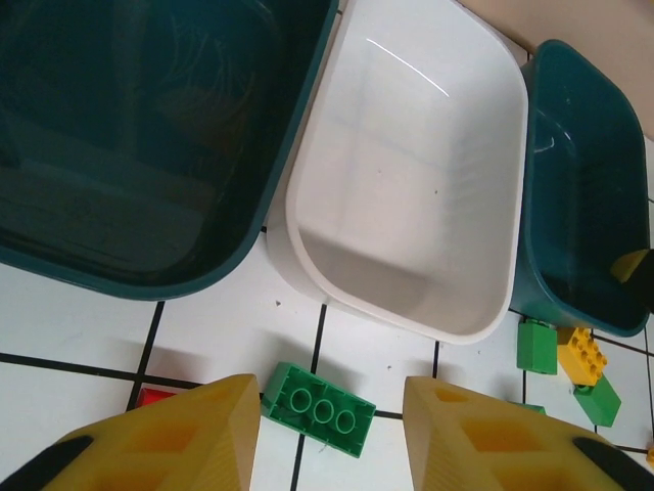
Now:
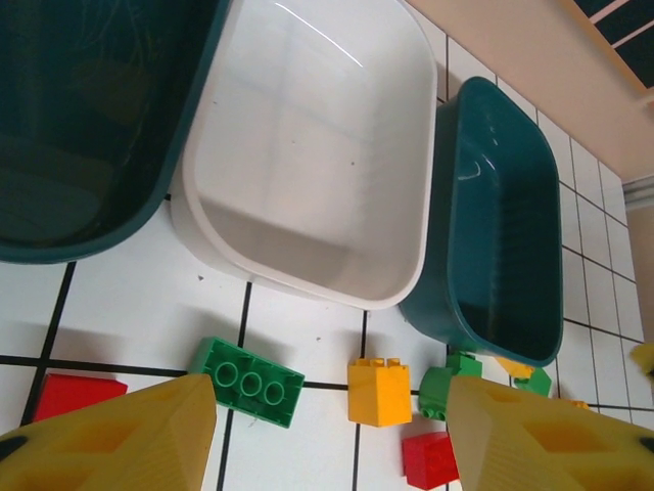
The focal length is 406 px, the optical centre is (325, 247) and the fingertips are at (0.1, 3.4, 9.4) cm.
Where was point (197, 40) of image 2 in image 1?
[295, 81]
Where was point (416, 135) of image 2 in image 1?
[505, 164]
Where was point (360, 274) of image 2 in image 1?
[440, 305]
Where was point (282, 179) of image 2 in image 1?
[366, 208]
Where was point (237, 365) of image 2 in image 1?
[311, 392]
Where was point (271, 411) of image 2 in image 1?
[342, 440]
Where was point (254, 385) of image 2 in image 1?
[327, 412]
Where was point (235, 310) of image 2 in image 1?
[310, 336]
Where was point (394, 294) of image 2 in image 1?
[479, 330]
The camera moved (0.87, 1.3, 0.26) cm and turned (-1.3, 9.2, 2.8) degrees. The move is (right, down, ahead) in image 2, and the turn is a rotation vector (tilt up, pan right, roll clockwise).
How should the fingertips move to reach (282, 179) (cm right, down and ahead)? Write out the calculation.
In image 1: (366, 208)
Lens distortion: small
Without the rotation = (366, 208) rotated by (1.3, -9.2, -2.8) degrees = (299, 198)
Shift in y = 198 − 179 = 19 px
Pixels from centre = 198 − 247 = -49 px
Depth = (focal length × move down − pixels from centre × move ahead) / shift = (406 × 1.3 − (-49) × 0.26) / 19 = (527.8 − (-12.74)) / 19 = 540.54 / 19 = 28.4 cm
Right of the camera = (x − centre x) × depth / focal length = (282 − 325) × 28.4 / 406 = -3.0 cm
Down from the camera = (y − centre y) × depth / focal length = (179 − 247) × 28.4 / 406 = -4.8 cm
Offset = (right, down, depth) − fingertips = (-3.0, -4.8, 28.4) − (0.1, 3.4, 9.4) = (-3.1, -8.2, 19.0) cm
Between the fingers? no
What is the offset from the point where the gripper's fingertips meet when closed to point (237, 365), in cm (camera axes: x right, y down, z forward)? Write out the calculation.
In image 1: (311, 392)
Lens distortion: small
Without the rotation = (311, 392) rotated by (1.3, -9.2, -2.8) degrees = (252, 386)
Shift in y = 386 − 365 = 21 px
Pixels from centre = 386 − 247 = 139 px
Depth = (focal length × move down − pixels from centre × move ahead) / shift = (406 × 1.3 − 139 × 0.26) / 21 = (527.8 − 36.14) / 21 = 491.66 / 21 = 23.4 cm
Right of the camera = (x − centre x) × depth / focal length = (237 − 325) × 23.4 / 406 = -5.1 cm
Down from the camera = (y − centre y) × depth / focal length = (365 − 247) × 23.4 / 406 = 6.8 cm
Offset = (right, down, depth) − fingertips = (-5.1, 6.8, 23.4) − (0.1, 3.4, 9.4) = (-5.2, 3.4, 14.0) cm
Between the fingers? no
